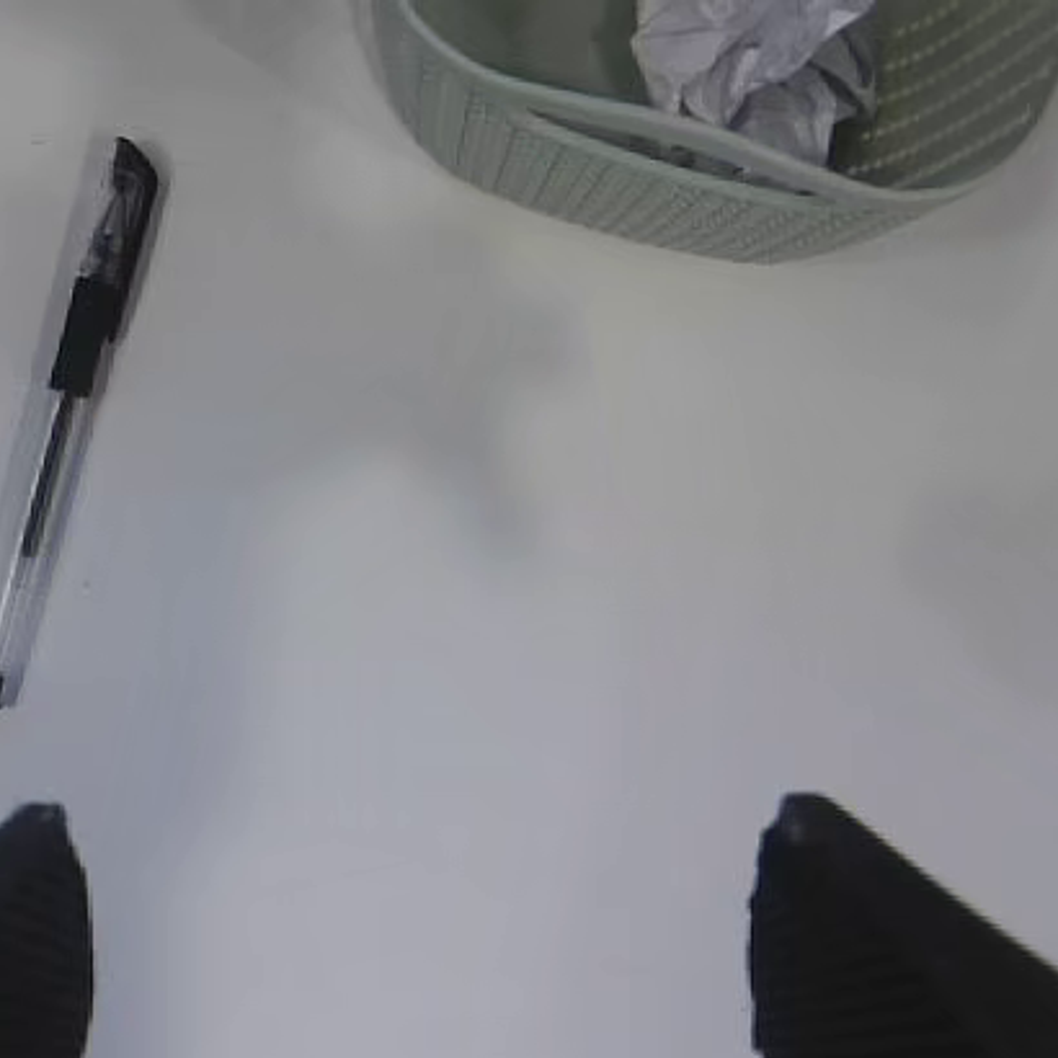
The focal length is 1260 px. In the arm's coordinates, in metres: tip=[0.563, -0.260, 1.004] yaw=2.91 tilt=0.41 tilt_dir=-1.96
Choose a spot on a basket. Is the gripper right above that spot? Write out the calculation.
Basket: at (734, 184)
Spot straight below the gripper: (344, 651)
Offset right in the picture ≈ 0.081 m
Offset up in the picture ≈ 0.104 m
Picture right, in the arm's axes = (cos(yaw), sin(yaw)) = (cos(2.91), sin(2.91)) = (-0.973, 0.230)
Picture up, in the arm's axes = (-sin(yaw), cos(yaw)) = (-0.230, -0.973)
Move = offset right × picture right + offset up × picture up = 0.081 × (-0.973, 0.230) + 0.104 × (-0.230, -0.973) = (-0.103, -0.083) m
New position = tip + move = (0.563, -0.260) + (-0.103, -0.083) = (0.460, -0.343) m
Length of the move = √((-0.103)² + (-0.083)²) = 0.132 m
Lined up (within 0.02 m)? 0.132 ≥ 0.02, so no
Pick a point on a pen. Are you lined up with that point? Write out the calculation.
Pen: at (63, 414)
Spot straight below the gripper: (344, 651)
Offset right in the picture ≈ -0.072 m
Offset up in the picture ≈ 0.062 m
Picture right, in the arm's axes = (cos(yaw), sin(yaw)) = (cos(2.91), sin(2.91)) = (-0.973, 0.230)
Picture up, in the arm's axes = (-sin(yaw), cos(yaw)) = (-0.230, -0.973)
Move = offset right × picture right + offset up × picture up = -0.072 × (-0.973, 0.230) + 0.062 × (-0.230, -0.973) = (0.056, -0.077) m
New position = tip + move = (0.563, -0.260) + (0.056, -0.077) = (0.619, -0.337) m
Length of the move = √(0.056² + (-0.077)²) = 0.095 m
Lined up (within 0.02 m)? 0.095 ≥ 0.02, so no
